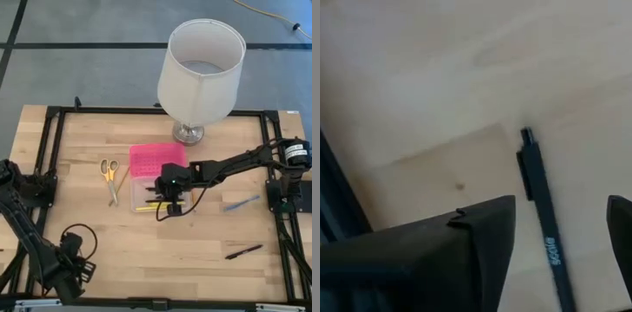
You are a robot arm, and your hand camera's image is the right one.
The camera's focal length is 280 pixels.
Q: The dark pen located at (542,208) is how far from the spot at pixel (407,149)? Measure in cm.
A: roughly 9 centimeters
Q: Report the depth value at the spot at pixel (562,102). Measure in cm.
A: roughly 14 centimeters
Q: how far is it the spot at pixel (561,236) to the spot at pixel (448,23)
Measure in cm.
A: roughly 13 centimeters
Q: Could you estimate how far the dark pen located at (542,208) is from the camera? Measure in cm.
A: roughly 16 centimeters
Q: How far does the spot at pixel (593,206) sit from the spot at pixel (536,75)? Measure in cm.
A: roughly 8 centimeters
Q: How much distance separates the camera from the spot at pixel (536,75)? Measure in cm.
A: roughly 14 centimeters
